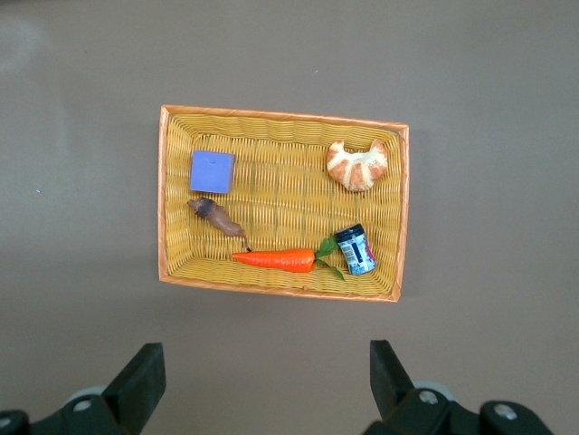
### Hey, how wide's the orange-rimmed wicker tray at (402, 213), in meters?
Maybe 0.397 m.

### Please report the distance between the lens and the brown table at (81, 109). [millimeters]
Close to 618 mm.

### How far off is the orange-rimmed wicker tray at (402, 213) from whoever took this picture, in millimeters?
558 mm or so.

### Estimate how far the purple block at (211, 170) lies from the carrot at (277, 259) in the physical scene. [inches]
I get 7.2 in.

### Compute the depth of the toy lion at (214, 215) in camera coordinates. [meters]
It's roughly 0.560 m from the lens.

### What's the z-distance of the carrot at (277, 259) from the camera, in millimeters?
The carrot at (277, 259) sits about 596 mm away.

